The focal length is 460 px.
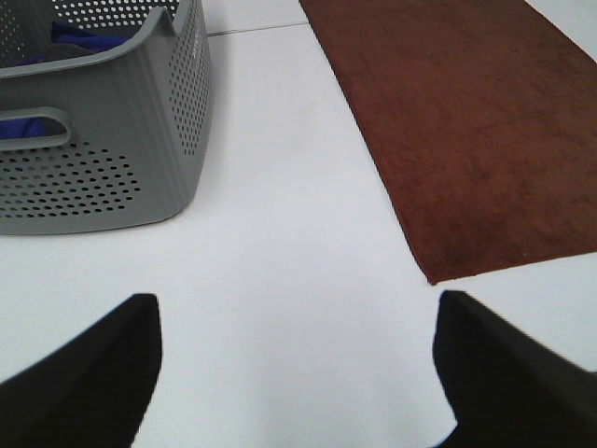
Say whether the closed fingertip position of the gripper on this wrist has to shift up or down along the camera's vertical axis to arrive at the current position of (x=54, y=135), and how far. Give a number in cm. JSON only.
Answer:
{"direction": "up", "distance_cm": 8.2}

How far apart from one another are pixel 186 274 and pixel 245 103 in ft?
0.831

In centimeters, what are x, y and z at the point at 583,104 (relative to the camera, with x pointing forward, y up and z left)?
(55.4, 11.9, -34.2)

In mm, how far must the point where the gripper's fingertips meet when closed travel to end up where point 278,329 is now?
270

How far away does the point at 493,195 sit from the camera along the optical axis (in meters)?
0.467

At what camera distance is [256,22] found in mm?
710

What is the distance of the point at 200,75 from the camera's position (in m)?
0.493

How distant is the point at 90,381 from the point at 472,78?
1.990 feet

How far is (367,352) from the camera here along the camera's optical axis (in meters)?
0.366

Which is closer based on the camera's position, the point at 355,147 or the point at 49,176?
the point at 49,176

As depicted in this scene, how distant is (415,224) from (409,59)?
0.286 meters

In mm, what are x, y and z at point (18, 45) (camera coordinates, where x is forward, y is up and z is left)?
(554, 189, 332)

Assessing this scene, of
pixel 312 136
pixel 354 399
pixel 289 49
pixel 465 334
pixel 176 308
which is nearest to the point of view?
pixel 465 334

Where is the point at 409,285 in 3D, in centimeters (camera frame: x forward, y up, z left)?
(40.4, -7.1, -9.8)

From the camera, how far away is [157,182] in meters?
0.411

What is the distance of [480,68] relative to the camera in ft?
2.000

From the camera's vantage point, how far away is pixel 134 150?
1.233 feet

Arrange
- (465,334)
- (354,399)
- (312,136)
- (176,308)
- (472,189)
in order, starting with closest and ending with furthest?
(465,334), (354,399), (176,308), (472,189), (312,136)

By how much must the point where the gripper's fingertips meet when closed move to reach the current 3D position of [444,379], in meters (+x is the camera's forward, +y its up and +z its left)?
(-0.006, -0.012, -0.037)

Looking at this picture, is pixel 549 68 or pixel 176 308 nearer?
pixel 176 308

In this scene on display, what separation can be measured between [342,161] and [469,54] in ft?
0.891

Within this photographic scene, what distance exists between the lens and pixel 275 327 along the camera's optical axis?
1.253ft

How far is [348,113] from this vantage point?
561 mm

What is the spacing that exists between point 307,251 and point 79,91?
0.752 feet

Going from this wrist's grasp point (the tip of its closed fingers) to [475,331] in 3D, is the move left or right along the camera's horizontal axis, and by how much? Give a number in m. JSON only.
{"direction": "right", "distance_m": 0.038}

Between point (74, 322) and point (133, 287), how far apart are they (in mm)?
54
